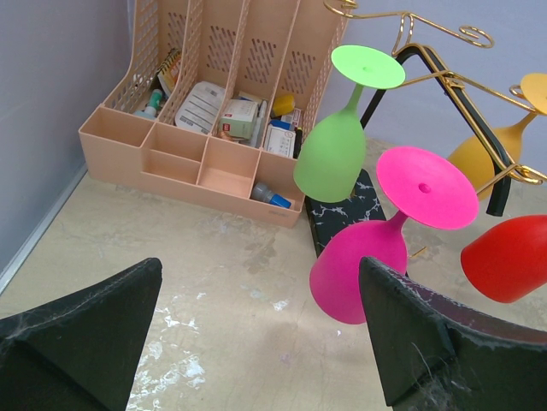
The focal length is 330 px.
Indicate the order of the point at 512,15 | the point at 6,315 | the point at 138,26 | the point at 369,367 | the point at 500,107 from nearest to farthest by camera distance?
the point at 6,315 < the point at 369,367 < the point at 138,26 < the point at 512,15 < the point at 500,107

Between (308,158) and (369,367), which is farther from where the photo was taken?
(369,367)

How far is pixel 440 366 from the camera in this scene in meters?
0.077

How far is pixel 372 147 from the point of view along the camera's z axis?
75.0 cm

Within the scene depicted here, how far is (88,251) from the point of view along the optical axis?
0.430 meters

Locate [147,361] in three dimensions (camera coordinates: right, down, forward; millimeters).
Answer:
(-146, 171, 369)

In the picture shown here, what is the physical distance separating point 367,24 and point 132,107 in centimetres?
45.1

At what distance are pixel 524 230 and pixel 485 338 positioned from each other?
0.364 metres

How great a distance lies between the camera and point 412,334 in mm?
92

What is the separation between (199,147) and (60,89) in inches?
8.19

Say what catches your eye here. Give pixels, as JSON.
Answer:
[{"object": "pink glass", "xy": [337, 272]}]

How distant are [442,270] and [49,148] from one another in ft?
2.123

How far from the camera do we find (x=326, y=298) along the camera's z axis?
12.60 inches

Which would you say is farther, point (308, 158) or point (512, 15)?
point (512, 15)

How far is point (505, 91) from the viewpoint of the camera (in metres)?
0.672

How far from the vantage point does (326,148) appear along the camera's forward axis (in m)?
0.385

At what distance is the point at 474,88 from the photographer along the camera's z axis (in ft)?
2.213

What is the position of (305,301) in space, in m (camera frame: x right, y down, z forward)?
(0.039, 0.131, 0.466)
